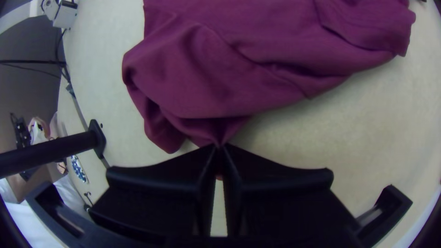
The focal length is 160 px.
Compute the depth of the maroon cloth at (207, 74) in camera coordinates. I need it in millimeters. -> 89 mm.
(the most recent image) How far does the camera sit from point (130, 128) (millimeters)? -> 156 mm.
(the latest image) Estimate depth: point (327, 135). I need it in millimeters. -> 100 mm.
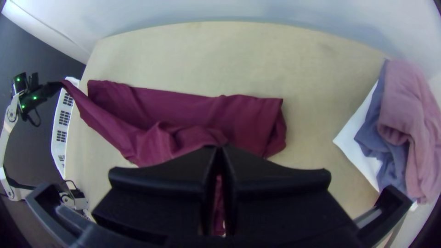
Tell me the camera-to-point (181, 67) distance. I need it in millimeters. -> 326 mm.
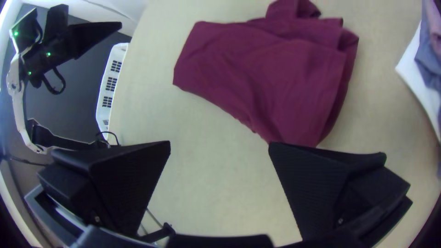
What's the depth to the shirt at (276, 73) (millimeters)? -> 182 mm.
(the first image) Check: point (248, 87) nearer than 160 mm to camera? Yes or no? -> Yes.
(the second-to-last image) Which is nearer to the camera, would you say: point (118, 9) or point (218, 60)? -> Point (218, 60).
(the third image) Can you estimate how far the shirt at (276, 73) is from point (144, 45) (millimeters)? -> 534 mm.
